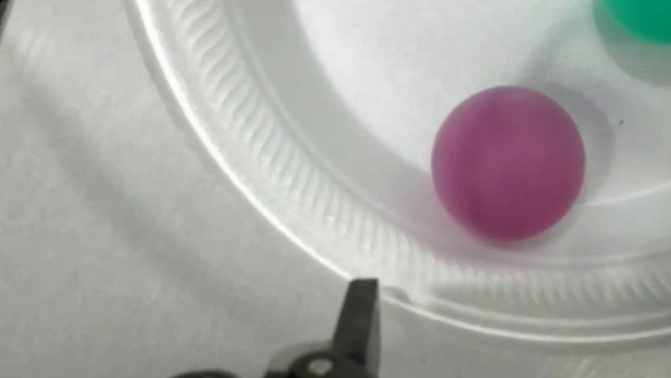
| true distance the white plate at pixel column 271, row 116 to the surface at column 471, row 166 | 5.9 cm |
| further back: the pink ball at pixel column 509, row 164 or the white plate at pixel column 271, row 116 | the white plate |
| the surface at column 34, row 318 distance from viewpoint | 24.0 cm |
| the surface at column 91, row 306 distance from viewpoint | 23.4 cm |
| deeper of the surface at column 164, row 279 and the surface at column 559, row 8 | the surface at column 164, row 279 |
